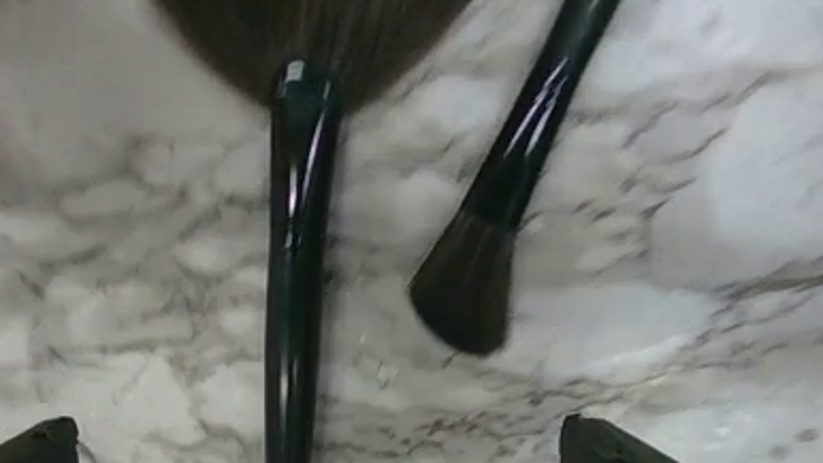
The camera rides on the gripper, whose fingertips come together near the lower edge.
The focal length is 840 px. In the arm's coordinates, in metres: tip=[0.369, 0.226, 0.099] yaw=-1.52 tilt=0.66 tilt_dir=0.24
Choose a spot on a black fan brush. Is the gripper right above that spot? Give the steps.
Black fan brush: pixel (314, 43)
Spot straight below the gripper: (378, 340)
Gap right in the picture ≈ -0.012 m
Gap up in the picture ≈ 0.075 m
Picture right, in the arm's axes = (cos(yaw), sin(yaw)) = (cos(-1.52), sin(-1.52)) = (0.051, -0.999)
Picture up, in the arm's axes = (-sin(yaw), cos(yaw)) = (0.999, 0.051)
Move = gap right × picture right + gap up × picture up = -0.012 × (0.051, -0.999) + 0.075 × (0.999, 0.051) = (0.074, 0.016) m
Target = tip + move = (0.369, 0.226) + (0.074, 0.016) = (0.443, 0.242) m
Length of the move = √(0.074² + 0.016²) = 0.076 m
Lined up (within 0.02 m)? 0.076 ≥ 0.02, so no
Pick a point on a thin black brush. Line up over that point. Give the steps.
Thin black brush: pixel (461, 284)
Spot straight below the gripper: (378, 340)
Gap right in the picture ≈ 0.022 m
Gap up in the picture ≈ 0.017 m
Picture right, in the arm's axes = (cos(yaw), sin(yaw)) = (cos(-1.52), sin(-1.52)) = (0.051, -0.999)
Picture up, in the arm's axes = (-sin(yaw), cos(yaw)) = (0.999, 0.051)
Move = gap right × picture right + gap up × picture up = 0.022 × (0.051, -0.999) + 0.017 × (0.999, 0.051) = (0.018, -0.021) m
Target = tip + move = (0.369, 0.226) + (0.018, -0.021) = (0.387, 0.205) m
Length of the move = √(0.018² + (-0.021)²) = 0.028 m
Lined up before moving (within 0.02 m)? 0.028 ≥ 0.02, so no
